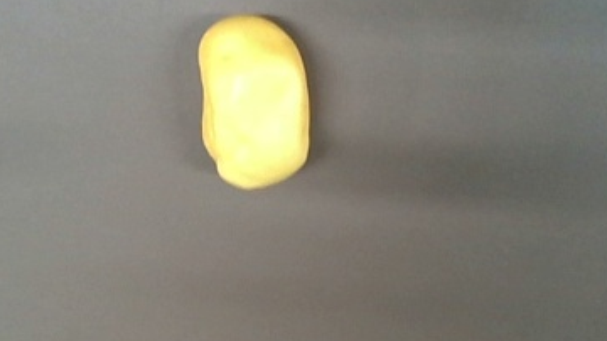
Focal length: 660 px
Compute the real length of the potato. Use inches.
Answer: 3.5 inches
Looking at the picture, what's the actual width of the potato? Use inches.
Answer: 2.1 inches
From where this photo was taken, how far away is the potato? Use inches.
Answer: 12.6 inches
